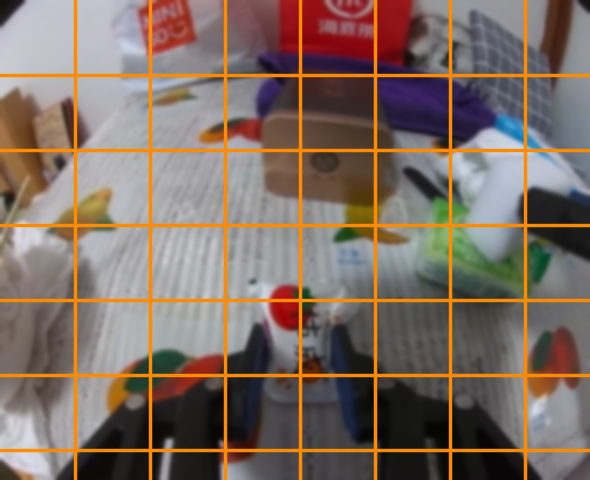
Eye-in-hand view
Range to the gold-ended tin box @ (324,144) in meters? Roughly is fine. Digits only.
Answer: 0.15
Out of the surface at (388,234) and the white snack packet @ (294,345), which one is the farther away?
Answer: surface at (388,234)
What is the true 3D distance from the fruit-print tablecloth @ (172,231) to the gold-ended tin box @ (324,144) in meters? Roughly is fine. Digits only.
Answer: 0.11
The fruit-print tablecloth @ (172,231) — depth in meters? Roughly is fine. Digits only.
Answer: 0.17
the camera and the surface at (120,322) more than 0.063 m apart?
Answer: yes
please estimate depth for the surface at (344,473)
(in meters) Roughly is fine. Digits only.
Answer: 0.08
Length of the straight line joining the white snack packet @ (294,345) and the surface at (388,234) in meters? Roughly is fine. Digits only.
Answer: 0.10
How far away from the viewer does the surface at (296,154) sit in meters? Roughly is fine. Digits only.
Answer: 0.16
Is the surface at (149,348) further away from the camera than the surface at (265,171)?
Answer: no
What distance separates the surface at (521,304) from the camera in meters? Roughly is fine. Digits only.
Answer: 0.14
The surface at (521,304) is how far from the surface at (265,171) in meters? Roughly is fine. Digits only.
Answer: 0.21
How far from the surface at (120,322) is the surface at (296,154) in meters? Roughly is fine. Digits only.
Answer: 0.15
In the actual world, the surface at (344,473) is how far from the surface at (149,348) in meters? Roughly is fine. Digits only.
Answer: 0.11
